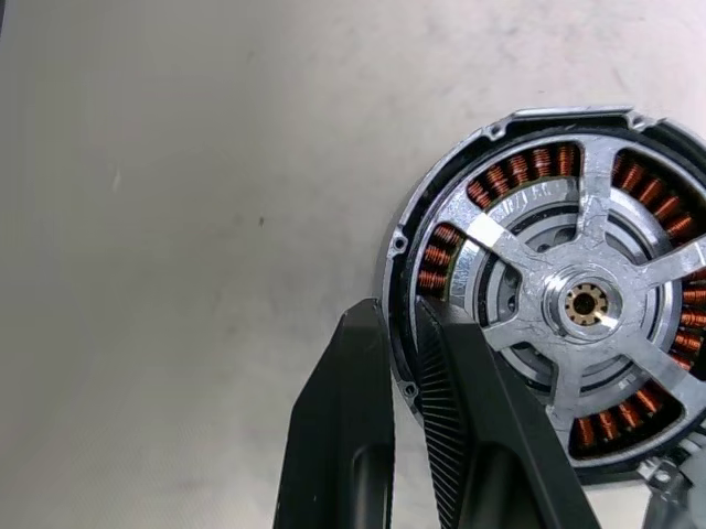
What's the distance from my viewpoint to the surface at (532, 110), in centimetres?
10.3 cm
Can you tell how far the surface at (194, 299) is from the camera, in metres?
0.114 m
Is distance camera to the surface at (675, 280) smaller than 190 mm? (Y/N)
Y
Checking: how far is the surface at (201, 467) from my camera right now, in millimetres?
113 mm
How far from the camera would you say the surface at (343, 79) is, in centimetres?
12.4 cm
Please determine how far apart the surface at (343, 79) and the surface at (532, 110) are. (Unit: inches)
2.1 in
